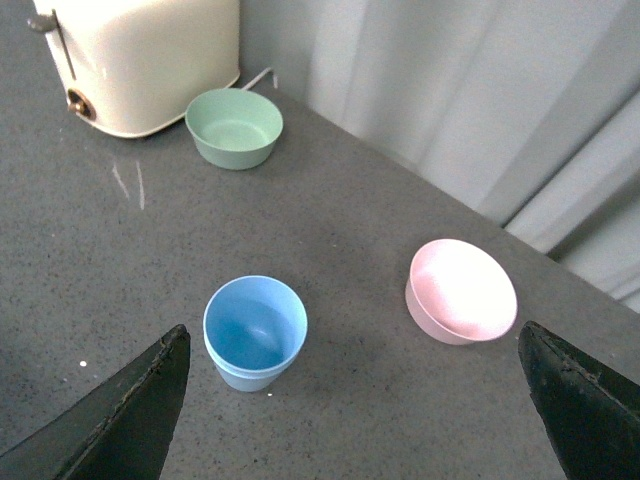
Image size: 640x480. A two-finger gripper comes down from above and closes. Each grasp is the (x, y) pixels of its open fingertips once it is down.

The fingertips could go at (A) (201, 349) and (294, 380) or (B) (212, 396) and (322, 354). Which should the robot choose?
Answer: A

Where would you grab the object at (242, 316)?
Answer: [[200, 352], [297, 367]]

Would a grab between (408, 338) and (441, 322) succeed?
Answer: Yes

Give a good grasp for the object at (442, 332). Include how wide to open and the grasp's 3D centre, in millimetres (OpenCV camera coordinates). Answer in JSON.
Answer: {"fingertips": [[404, 338], [445, 322]], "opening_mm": 56, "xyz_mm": [111, 91, 421]}

